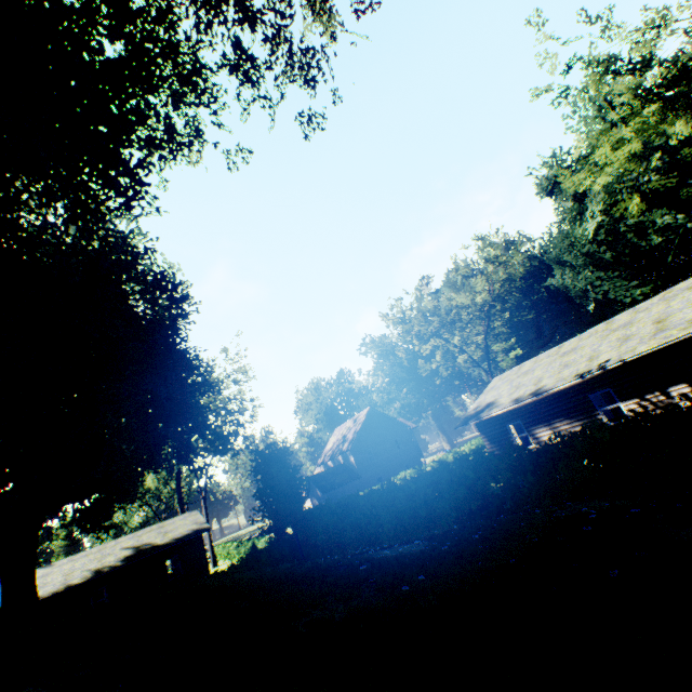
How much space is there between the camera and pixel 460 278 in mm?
71438

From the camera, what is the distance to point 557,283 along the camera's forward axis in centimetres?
5912

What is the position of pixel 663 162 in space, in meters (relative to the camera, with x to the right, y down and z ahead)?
(37.40, -21.60, 40.78)

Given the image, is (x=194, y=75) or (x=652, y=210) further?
(x=652, y=210)

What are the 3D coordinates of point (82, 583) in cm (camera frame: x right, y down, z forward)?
(-1889, 1703, 2483)

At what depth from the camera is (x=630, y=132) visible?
21375 mm

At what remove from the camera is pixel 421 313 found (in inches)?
1420

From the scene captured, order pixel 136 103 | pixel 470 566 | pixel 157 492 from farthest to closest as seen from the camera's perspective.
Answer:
pixel 157 492, pixel 136 103, pixel 470 566

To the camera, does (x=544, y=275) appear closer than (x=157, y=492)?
Yes

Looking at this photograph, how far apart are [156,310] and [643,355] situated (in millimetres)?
25769

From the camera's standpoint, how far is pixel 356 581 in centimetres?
306

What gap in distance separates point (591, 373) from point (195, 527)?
106 ft

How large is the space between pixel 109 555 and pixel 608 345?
3815cm

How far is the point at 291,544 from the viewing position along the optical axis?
25094 millimetres

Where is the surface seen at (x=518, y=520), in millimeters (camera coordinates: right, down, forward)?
(2928, 2965, 5875)

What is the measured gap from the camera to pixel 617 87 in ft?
77.3

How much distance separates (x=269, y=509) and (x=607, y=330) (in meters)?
22.4

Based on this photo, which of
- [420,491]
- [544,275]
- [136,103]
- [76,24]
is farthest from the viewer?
[544,275]

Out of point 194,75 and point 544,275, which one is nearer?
point 194,75

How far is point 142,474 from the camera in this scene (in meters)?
28.4

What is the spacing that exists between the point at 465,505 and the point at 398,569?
32.6ft

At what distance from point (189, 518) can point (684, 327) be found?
38.3 m

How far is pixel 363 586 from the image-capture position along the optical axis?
3.04 m
